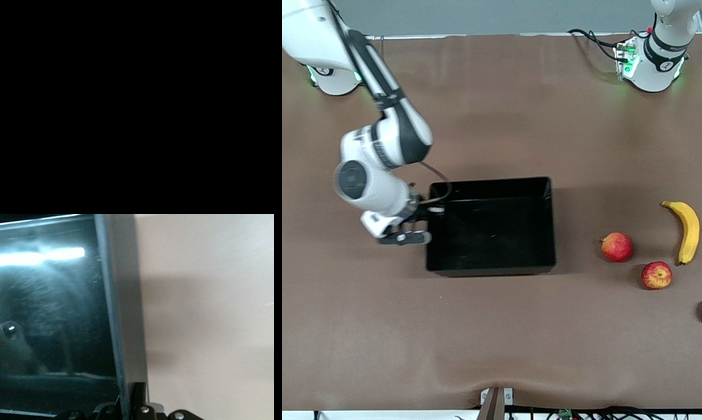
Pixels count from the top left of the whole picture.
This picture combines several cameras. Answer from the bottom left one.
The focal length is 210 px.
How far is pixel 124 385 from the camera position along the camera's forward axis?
0.117 metres

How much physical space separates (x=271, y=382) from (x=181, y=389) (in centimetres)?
10.0

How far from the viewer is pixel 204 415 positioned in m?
0.249

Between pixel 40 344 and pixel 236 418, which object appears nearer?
pixel 236 418

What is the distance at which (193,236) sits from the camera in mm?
208

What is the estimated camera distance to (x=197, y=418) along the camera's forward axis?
106 millimetres

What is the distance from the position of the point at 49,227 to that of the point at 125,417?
20.0 cm

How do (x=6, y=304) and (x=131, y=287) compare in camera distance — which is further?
(x=6, y=304)

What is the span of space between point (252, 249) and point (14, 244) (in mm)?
252

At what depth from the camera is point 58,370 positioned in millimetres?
272

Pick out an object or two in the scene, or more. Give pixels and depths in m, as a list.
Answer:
- box [119, 295]: 0.107 m

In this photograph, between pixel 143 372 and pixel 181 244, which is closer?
pixel 143 372

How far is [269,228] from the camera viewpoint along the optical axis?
186 mm

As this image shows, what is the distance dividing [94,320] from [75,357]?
57 millimetres

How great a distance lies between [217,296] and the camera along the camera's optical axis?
21.4cm

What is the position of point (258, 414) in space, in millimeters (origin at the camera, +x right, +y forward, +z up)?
(140, 229, -112)

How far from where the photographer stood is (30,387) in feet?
0.931

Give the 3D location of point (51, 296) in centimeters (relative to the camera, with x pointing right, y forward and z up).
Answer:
(-10.1, 24.8, 2.4)
